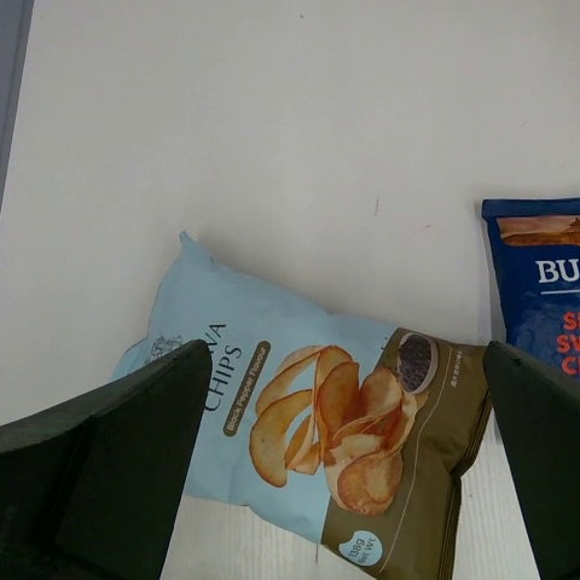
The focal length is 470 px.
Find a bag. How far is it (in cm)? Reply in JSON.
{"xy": [343, 425], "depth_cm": 29.3}
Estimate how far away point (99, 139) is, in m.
0.43
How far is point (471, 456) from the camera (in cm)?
33.0
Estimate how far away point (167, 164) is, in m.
0.42
